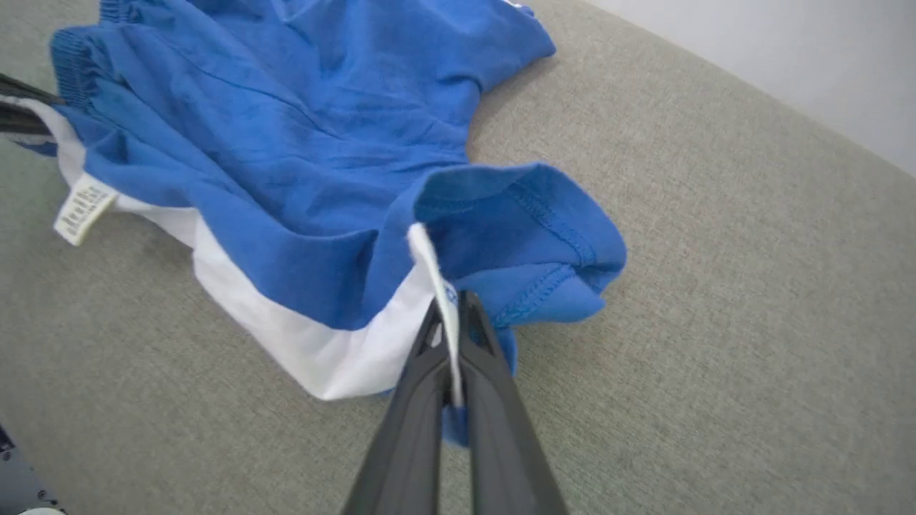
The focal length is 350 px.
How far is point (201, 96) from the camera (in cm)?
17.4
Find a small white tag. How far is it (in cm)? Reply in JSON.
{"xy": [94, 195], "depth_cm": 13.9}
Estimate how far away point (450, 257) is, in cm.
14.2
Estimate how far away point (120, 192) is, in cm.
14.0
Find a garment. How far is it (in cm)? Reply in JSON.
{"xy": [268, 115], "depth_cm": 17.0}
